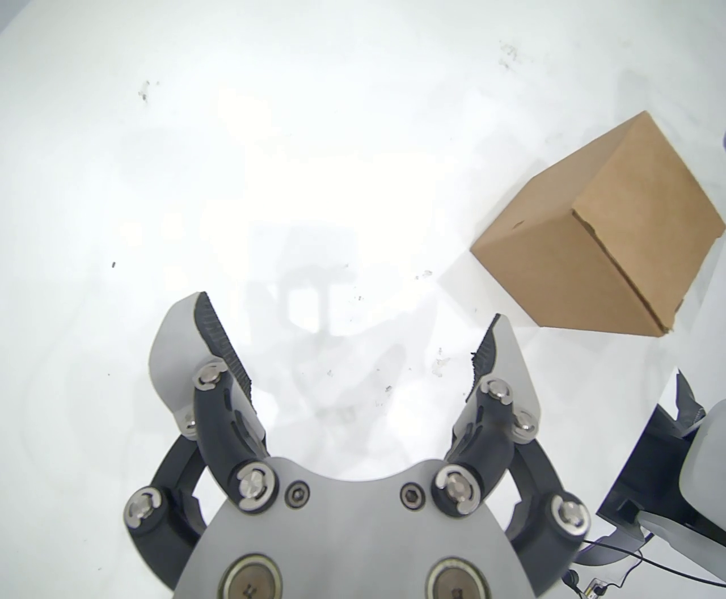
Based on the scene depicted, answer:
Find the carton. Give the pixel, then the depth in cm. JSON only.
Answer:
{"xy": [601, 250], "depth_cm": 11.4}

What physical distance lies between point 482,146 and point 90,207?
0.267 m

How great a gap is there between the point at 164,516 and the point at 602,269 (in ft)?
0.608

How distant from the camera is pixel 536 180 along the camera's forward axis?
18.5 centimetres

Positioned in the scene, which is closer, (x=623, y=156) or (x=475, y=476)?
(x=475, y=476)

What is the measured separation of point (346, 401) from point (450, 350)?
80mm

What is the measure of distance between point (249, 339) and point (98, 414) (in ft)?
0.339

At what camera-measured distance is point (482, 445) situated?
0.067 m

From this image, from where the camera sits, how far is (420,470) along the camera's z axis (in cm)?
6.2

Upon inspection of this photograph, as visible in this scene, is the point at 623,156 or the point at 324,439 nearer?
the point at 623,156

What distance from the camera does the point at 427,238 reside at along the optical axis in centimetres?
18.8

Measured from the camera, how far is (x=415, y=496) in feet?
0.199

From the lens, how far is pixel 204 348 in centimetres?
8.0

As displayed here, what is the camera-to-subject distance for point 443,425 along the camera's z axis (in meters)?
0.189

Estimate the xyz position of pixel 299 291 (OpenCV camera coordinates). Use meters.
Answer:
(-0.034, -0.009, 0.176)

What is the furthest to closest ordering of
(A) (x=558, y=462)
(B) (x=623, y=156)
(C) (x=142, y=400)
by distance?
(A) (x=558, y=462)
(C) (x=142, y=400)
(B) (x=623, y=156)

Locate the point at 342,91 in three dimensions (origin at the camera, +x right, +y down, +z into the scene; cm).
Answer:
(-0.7, -14.7, 18.1)

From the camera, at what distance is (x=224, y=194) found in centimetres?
17.0
